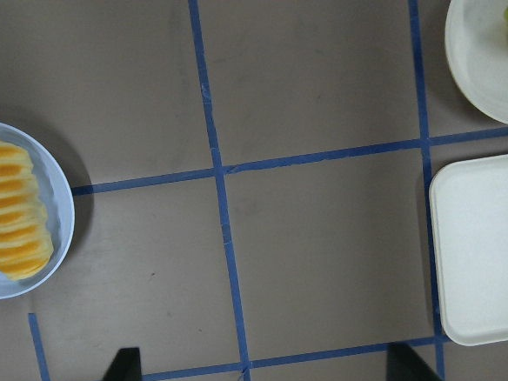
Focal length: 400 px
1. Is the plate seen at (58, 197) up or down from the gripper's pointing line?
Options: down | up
up
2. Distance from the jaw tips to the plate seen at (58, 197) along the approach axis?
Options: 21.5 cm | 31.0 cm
31.0 cm
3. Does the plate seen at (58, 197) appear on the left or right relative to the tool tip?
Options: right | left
left
